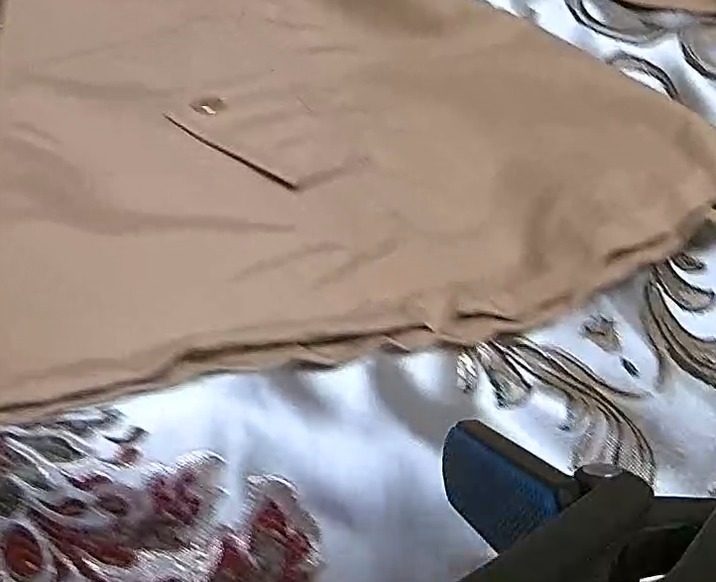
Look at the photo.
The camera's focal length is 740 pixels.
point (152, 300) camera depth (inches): 9.5
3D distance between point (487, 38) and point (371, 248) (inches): 5.4
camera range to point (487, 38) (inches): 13.2
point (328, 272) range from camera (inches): 10.2
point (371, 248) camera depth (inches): 10.5
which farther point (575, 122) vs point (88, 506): point (575, 122)
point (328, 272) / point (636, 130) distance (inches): 5.0
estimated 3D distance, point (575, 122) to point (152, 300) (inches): 6.8
